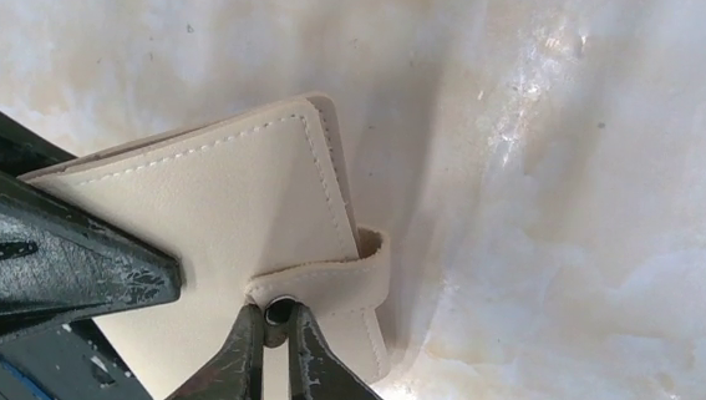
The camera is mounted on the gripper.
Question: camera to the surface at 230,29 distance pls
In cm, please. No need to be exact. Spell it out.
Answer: Nineteen centimetres

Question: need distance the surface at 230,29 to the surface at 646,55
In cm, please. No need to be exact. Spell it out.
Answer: Twelve centimetres

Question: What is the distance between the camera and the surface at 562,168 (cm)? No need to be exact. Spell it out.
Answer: Fifteen centimetres

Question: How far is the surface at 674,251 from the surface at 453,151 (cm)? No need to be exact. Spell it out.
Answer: Six centimetres

